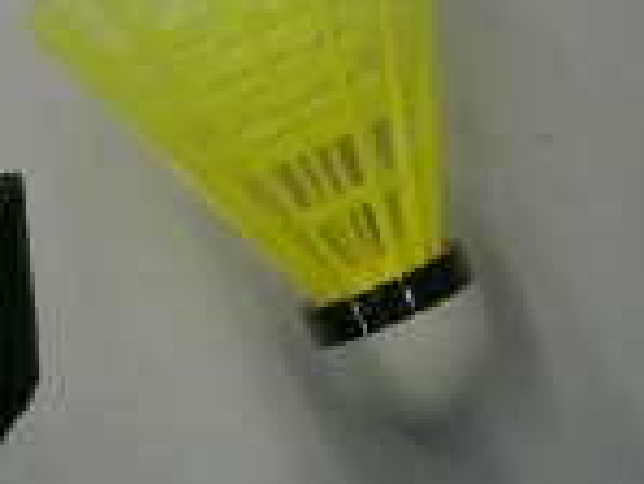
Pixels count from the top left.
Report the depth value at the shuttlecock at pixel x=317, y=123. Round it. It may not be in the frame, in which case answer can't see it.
5 inches, roughly.
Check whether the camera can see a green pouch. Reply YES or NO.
NO
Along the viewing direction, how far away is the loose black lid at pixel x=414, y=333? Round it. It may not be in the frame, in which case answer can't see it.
can't see it
